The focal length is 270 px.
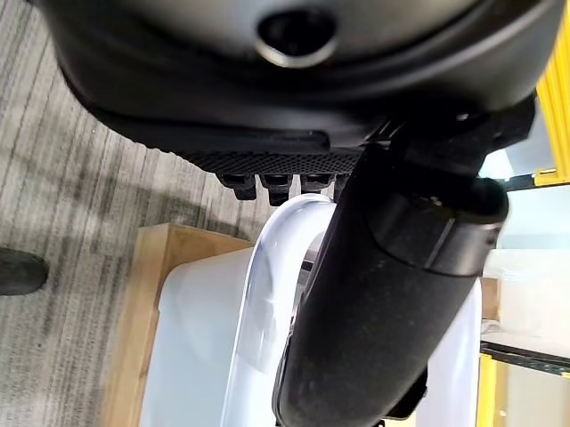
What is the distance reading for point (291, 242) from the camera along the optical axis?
0.670 ft

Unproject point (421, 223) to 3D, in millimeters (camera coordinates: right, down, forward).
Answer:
(28, 0, 62)

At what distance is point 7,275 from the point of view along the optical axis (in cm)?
37.8

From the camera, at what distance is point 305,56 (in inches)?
1.86

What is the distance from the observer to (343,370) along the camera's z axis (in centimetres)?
8.7

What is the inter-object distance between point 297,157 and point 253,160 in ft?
0.05

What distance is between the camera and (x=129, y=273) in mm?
485

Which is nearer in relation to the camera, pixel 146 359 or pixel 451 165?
pixel 451 165

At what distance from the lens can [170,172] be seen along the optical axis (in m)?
0.54

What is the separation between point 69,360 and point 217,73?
58.2 centimetres

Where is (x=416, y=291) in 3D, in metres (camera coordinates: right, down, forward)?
(0.030, 0.017, 0.070)

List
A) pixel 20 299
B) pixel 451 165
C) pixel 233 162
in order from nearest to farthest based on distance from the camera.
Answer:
1. pixel 451 165
2. pixel 233 162
3. pixel 20 299

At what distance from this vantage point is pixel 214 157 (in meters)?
0.09

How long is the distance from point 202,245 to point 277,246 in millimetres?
257

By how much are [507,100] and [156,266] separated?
0.49 metres

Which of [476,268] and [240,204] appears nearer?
[476,268]

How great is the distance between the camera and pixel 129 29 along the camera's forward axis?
4.3 centimetres

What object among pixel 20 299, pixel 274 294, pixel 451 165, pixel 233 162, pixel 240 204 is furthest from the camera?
pixel 240 204

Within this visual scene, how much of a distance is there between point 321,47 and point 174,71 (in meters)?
0.03

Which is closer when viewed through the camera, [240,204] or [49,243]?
[49,243]

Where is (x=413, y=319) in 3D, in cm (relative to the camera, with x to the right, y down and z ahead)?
(3.1, 2.6, 7.4)

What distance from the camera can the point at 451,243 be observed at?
6.3cm

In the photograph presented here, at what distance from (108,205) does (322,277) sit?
519mm
